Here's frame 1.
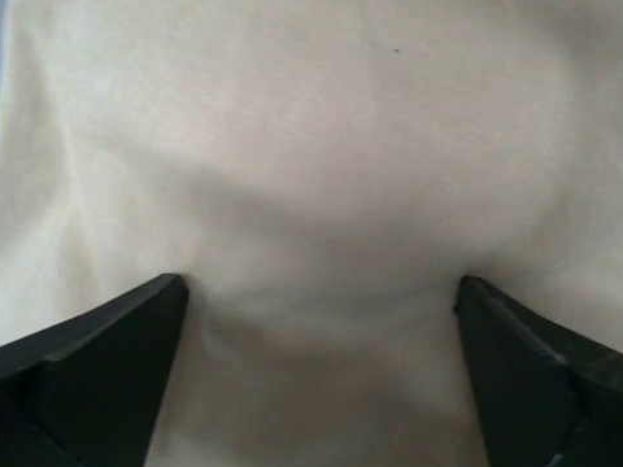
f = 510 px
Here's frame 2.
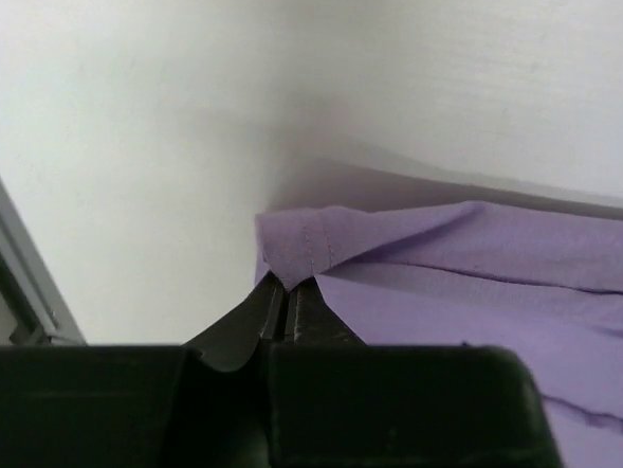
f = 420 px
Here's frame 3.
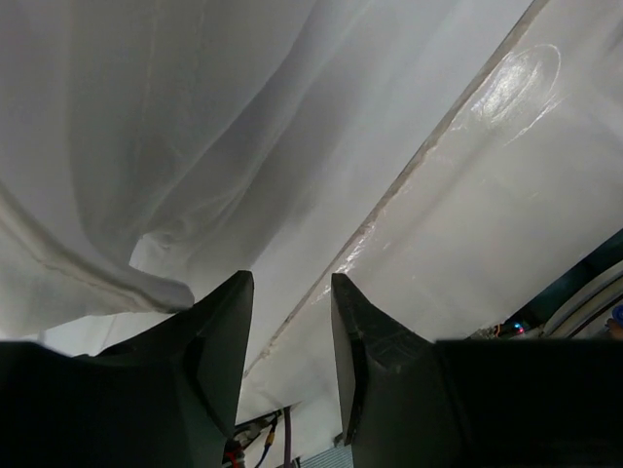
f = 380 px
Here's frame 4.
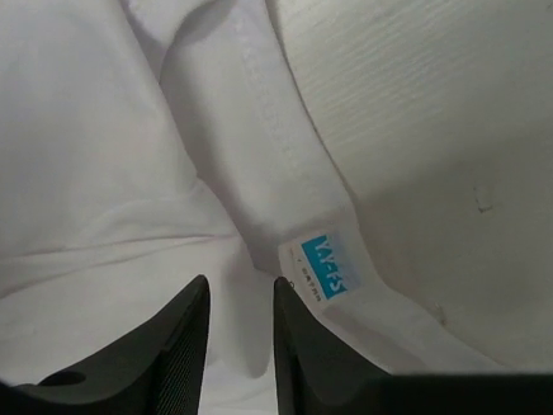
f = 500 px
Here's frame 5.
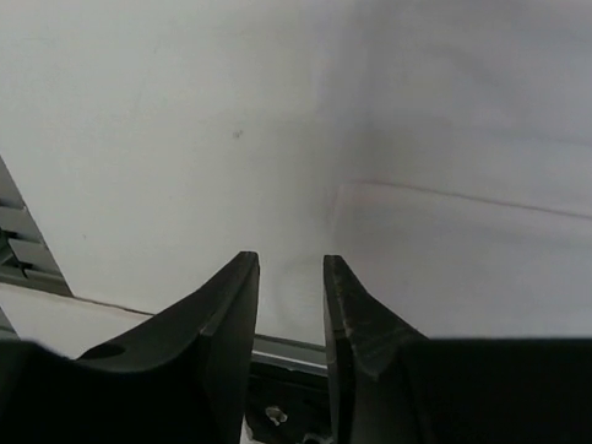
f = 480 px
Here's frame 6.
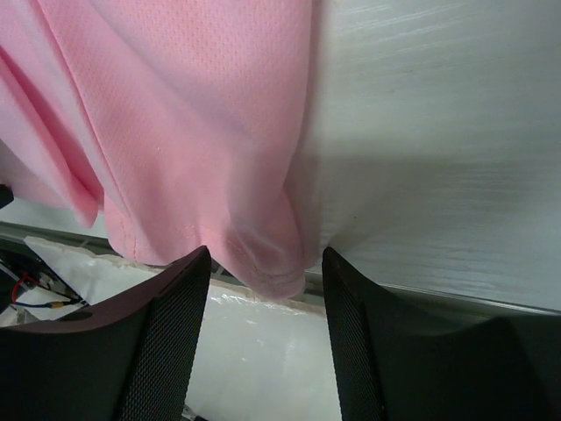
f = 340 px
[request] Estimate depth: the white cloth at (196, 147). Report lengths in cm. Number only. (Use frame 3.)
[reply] 11.8
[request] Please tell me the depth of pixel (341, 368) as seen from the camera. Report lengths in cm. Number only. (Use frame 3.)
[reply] 10.4
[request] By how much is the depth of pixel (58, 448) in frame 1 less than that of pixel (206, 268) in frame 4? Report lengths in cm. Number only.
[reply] 8.9
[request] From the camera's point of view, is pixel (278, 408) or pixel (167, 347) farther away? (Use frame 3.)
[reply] pixel (278, 408)
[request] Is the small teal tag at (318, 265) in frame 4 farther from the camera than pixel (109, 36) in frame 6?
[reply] yes
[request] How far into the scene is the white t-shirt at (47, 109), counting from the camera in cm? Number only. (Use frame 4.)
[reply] 16.7
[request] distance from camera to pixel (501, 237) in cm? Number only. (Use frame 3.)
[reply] 29.1
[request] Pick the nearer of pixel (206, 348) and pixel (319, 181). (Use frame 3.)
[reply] pixel (206, 348)
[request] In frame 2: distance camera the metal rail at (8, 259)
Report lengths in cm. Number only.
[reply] 31.1
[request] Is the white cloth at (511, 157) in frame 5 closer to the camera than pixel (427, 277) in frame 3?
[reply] yes
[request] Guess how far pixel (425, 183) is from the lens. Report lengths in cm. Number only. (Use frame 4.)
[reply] 14.9
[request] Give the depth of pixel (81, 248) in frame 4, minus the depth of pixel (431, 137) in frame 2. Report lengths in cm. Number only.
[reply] 3.6
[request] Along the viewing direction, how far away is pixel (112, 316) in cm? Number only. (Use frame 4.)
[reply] 20.5
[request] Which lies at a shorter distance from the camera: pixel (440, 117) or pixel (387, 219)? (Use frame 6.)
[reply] pixel (440, 117)
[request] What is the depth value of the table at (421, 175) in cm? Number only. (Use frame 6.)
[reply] 10.2
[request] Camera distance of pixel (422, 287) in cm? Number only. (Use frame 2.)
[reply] 18.7
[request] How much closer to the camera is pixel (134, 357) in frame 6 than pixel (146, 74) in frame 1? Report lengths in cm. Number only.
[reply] 8.1
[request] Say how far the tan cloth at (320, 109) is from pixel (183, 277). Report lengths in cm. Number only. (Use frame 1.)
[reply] 6.4
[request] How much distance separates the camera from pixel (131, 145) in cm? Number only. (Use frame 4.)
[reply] 16.4
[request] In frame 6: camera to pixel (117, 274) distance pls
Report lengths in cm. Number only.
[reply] 26.4
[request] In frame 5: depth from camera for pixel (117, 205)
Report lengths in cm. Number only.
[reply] 26.4
